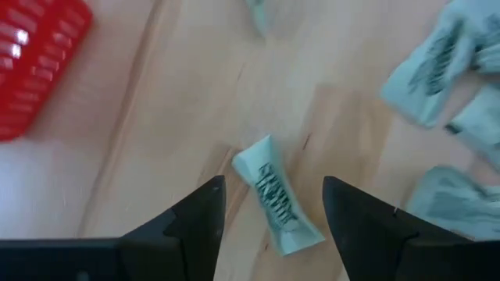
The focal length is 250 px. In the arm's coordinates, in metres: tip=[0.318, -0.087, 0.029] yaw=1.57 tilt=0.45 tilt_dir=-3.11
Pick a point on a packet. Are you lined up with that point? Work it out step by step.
Packet: pixel (295, 234)
Where the gripper would land: (272, 184)
Offset right in the picture ≈ 0.011 m
Offset up in the picture ≈ -0.026 m
Picture right, in the arm's axes = (cos(yaw), sin(yaw)) = (cos(1.57), sin(1.57)) = (0.001, 1.000)
Picture up, in the arm's axes = (-sin(yaw), cos(yaw)) = (-1.000, 0.001)
Move = offset right · picture right + offset up · picture up = 0.011 · (0.001, 1.000) + (-0.026) · (-1.000, 0.001) = (0.026, 0.011) m
Target = tip + move = (0.318, -0.087) + (0.026, 0.011) = (0.344, -0.076) m
Distance to move = √(0.026² + 0.011²) = 0.028 m
Lined up (within 0.02 m)? 0.028 ≥ 0.02, so no
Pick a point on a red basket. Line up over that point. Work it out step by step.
Red basket: pixel (44, 24)
Where the gripper would land: (272, 184)
Offset right in the picture ≈ -0.110 m
Offset up in the picture ≈ 0.077 m
Picture right, in the arm's axes = (cos(yaw), sin(yaw)) = (cos(1.57), sin(1.57)) = (0.001, 1.000)
Picture up, in the arm's axes = (-sin(yaw), cos(yaw)) = (-1.000, 0.001)
Move = offset right · picture right + offset up · picture up = -0.110 · (0.001, 1.000) + 0.077 · (-1.000, 0.001) = (-0.077, -0.110) m
Target = tip + move = (0.318, -0.087) + (-0.077, -0.110) = (0.241, -0.197) m
Distance to move = √((-0.077)² + (-0.110)²) = 0.134 m
Lined up before the move (within 0.02 m)? 0.134 ≥ 0.02, so no
